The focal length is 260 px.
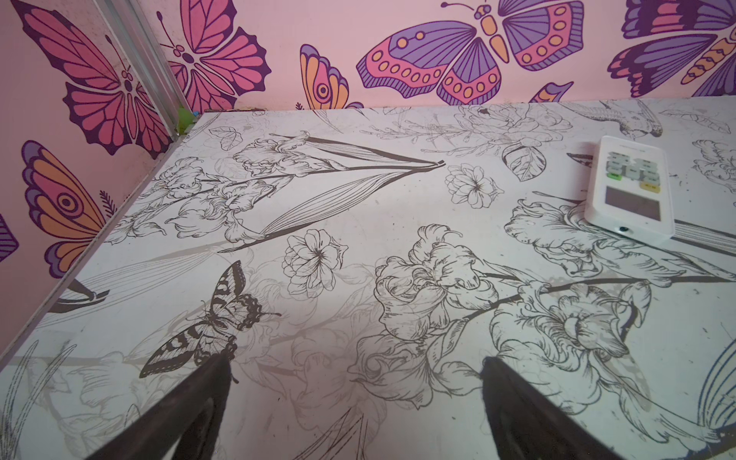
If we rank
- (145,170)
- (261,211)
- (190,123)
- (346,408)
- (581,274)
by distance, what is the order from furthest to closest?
(190,123) > (145,170) > (261,211) > (581,274) > (346,408)

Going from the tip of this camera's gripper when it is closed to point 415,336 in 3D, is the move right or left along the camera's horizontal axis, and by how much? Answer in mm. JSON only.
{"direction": "right", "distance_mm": 43}

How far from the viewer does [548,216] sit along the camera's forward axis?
23.8 centimetres

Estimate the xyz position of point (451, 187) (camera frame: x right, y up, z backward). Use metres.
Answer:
(0.102, 0.036, -0.268)

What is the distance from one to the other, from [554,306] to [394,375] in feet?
0.411

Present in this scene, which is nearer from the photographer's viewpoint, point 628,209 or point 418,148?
point 628,209

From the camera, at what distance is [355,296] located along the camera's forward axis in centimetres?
19.7

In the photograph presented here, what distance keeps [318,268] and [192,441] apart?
139 millimetres

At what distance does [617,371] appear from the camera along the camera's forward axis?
0.519 ft

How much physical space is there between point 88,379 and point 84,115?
281 millimetres

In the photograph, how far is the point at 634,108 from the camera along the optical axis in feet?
1.146

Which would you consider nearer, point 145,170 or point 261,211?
point 261,211

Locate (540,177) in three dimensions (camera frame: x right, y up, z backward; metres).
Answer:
(0.197, 0.047, -0.271)

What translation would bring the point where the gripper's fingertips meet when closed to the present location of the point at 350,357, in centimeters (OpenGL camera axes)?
(-0.1, -3.0, -7.6)

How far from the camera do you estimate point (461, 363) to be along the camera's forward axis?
164 millimetres

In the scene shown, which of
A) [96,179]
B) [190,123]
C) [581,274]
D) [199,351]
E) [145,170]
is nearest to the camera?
[199,351]

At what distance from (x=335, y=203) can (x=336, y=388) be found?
0.501 feet

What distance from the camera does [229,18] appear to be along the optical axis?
34.4 centimetres

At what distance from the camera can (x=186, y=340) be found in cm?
18.1

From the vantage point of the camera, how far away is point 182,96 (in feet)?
1.339

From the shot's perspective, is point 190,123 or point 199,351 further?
point 190,123

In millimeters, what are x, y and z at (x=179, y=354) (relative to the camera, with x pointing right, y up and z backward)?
(-118, -83, -175)

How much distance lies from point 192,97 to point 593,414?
0.558 metres

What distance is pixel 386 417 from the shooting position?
14.9 cm

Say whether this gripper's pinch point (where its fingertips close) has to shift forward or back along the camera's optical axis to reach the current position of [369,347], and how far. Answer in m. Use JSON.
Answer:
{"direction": "forward", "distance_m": 0.079}

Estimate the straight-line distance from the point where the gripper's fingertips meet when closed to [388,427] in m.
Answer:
0.079

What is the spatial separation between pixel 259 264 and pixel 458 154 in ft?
0.802
